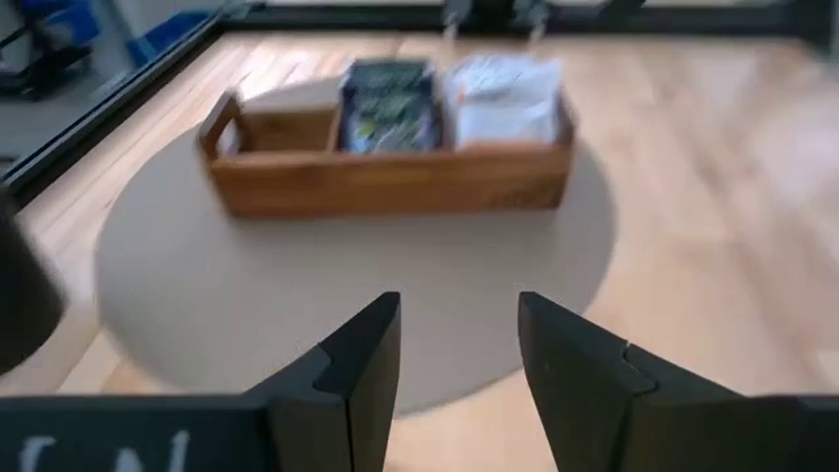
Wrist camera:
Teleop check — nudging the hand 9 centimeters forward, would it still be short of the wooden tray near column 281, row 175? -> Yes.
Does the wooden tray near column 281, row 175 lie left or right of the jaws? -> left
